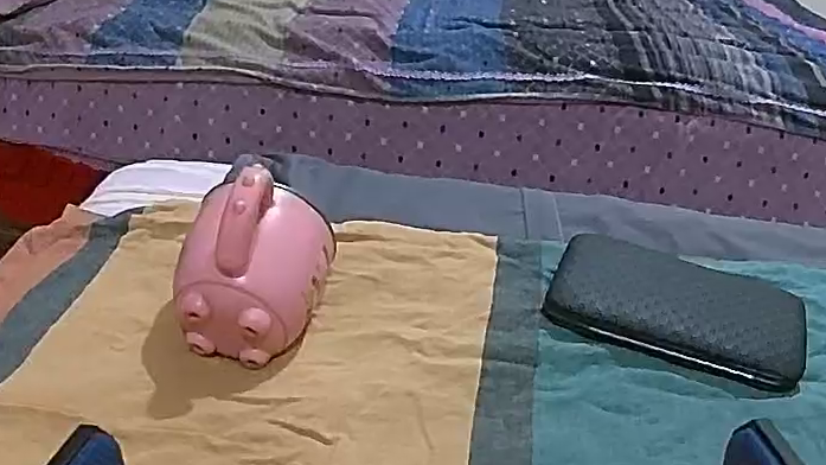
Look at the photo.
> Suppose the photo fades out column by column, beginning on the right. Is the pink piggy bank gone before the middle of the picture?
No.
> Is less or more of the pink piggy bank found on the photo's left half than on its right half?
More.
> If this photo were cropped to just its right half, would most of the black case near (676,310) survive the crop?
Yes.
